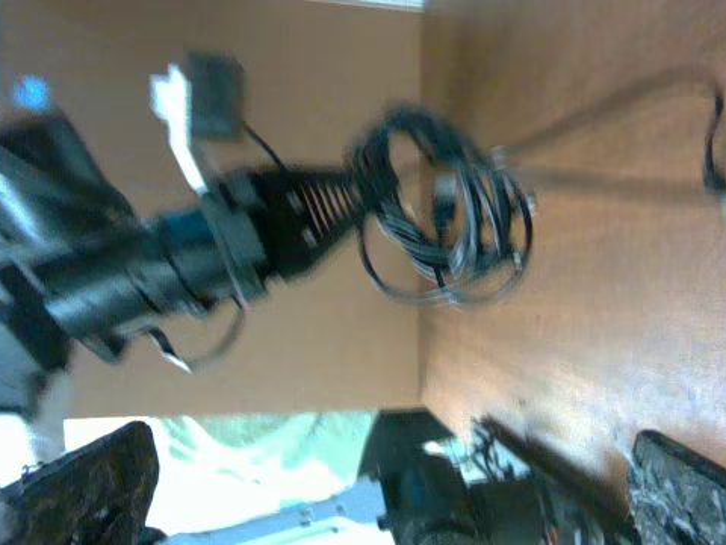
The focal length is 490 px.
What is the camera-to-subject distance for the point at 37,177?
0.253 m

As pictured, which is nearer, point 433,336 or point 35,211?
point 35,211

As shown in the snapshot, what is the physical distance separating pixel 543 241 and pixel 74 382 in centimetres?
84.8

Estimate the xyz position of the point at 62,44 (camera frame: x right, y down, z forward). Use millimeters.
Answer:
(-541, -411, 917)

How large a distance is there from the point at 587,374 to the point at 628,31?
0.273m

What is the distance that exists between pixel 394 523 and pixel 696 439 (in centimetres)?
22.3

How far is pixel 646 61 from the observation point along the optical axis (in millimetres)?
334

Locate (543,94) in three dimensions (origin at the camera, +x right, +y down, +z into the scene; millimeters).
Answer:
(181, -178, 478)

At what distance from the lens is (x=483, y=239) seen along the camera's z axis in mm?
248

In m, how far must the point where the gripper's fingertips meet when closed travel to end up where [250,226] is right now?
0.185

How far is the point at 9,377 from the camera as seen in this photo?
0.278 metres

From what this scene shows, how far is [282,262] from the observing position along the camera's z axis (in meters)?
0.278

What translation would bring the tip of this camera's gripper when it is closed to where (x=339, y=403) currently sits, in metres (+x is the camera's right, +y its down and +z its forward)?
(-0.051, 0.223, 0.878)

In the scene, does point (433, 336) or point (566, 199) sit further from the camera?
point (433, 336)

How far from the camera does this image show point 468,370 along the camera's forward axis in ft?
2.287

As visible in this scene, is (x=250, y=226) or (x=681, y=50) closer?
(x=250, y=226)

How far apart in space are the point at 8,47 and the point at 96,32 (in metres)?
0.148

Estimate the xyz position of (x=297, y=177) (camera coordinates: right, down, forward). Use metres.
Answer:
(-0.036, -0.053, 0.278)

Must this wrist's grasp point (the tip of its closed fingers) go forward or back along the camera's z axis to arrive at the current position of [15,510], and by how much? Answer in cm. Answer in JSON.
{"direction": "back", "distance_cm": 3.0}

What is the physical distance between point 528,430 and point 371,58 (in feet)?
2.590

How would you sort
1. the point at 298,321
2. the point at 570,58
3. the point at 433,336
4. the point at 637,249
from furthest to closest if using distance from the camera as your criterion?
the point at 298,321 > the point at 433,336 > the point at 570,58 > the point at 637,249

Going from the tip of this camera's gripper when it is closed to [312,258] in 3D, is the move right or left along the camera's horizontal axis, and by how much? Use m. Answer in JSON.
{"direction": "left", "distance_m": 0.035}

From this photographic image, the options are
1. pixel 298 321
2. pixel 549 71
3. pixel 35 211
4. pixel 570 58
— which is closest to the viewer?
pixel 35 211

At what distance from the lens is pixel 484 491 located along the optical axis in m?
0.417

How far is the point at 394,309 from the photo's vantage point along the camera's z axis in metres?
0.991

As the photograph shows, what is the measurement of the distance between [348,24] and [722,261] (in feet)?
2.967

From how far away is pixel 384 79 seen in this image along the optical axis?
0.997 m
